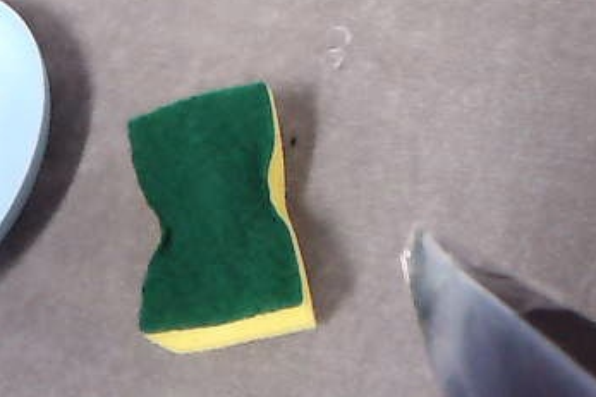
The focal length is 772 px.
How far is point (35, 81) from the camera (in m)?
0.403
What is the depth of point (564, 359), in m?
0.088
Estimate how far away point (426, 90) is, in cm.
33.5
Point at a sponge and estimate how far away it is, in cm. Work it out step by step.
Location: (215, 213)
Edge pixels: (186, 98), (231, 345)
Size in the image = √((231 − 186)² + (345 − 98)²) = 251 px
Physical size ≈ 10.3 cm
Depth = focal length × physical size ÷ size in the image = 772 × 10.3 ÷ 251 = 31.7 cm
